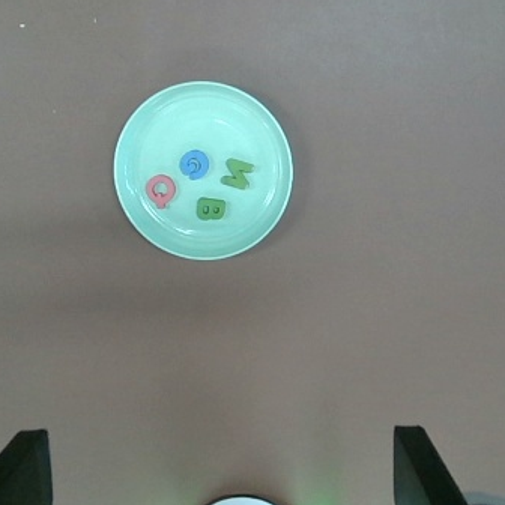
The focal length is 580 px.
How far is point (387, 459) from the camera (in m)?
0.74
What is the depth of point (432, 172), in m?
0.66
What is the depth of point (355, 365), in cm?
71.3
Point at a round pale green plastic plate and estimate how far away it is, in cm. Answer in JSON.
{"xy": [202, 134], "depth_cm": 65.7}
